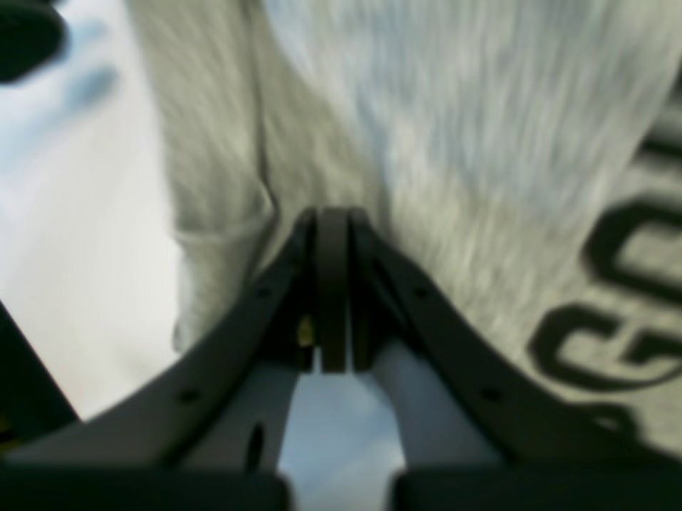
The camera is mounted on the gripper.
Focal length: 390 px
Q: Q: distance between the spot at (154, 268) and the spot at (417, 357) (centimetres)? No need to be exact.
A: Estimated: 17 centimetres.
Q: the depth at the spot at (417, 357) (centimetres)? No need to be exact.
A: I'd estimate 7 centimetres.
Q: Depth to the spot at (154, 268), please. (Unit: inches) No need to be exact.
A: It's roughly 8 inches from the lens.
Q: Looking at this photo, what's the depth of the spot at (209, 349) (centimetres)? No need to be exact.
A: Roughly 7 centimetres from the viewpoint.
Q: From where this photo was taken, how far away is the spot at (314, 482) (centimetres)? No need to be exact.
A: 16 centimetres, roughly.
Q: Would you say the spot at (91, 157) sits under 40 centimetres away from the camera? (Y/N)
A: Y.
